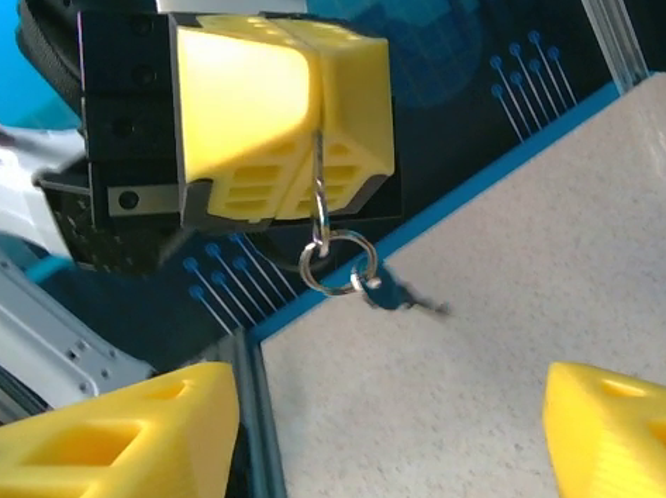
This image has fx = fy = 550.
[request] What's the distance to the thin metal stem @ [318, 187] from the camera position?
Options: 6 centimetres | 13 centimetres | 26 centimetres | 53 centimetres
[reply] 13 centimetres
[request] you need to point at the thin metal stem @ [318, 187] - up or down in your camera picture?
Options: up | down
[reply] up
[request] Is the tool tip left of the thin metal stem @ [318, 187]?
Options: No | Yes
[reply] No
